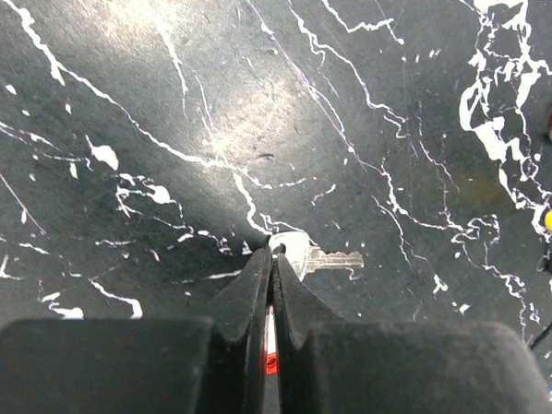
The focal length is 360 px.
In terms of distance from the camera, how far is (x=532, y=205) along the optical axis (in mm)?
218

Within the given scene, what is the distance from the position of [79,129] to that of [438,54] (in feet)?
0.477

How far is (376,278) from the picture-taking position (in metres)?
0.185

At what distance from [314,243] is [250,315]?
0.086 meters

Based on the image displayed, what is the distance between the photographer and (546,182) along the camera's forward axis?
0.217m

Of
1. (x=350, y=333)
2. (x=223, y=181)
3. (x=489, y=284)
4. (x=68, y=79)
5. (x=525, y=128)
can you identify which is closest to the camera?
(x=350, y=333)

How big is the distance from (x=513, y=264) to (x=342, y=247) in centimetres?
13.6

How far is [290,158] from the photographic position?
14.5 cm

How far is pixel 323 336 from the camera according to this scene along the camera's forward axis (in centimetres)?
3.2

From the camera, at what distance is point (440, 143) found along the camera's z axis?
0.174 meters

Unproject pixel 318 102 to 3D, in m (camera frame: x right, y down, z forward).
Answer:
(0.017, -0.041, 0.143)

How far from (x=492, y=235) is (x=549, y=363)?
18.2 cm

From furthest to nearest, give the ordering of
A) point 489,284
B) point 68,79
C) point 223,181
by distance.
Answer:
point 489,284 > point 223,181 > point 68,79

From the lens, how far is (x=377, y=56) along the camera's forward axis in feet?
0.479

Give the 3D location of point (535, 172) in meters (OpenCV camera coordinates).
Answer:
(0.151, -0.020, 0.210)

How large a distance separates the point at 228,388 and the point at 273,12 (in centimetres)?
11.9

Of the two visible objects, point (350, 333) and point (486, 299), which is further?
point (486, 299)

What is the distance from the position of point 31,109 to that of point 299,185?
96 mm

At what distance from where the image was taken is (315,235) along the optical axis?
0.162 meters

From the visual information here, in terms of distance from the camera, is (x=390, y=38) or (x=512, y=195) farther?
(x=512, y=195)

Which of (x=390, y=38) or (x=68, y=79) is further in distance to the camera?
(x=390, y=38)

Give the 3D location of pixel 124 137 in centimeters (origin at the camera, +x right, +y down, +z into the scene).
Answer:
(-5.0, -2.3, 11.9)

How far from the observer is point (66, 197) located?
0.118 meters
